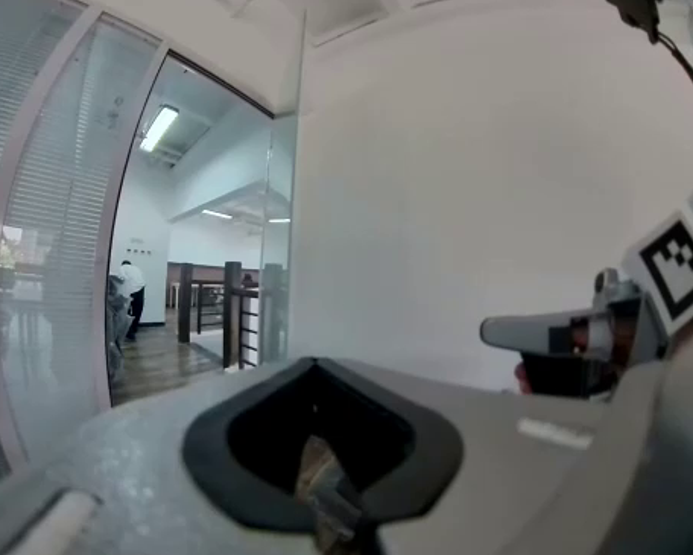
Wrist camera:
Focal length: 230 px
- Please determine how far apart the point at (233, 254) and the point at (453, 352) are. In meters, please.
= 4.15
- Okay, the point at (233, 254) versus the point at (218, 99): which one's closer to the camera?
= point at (218, 99)
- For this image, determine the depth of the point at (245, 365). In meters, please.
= 2.08
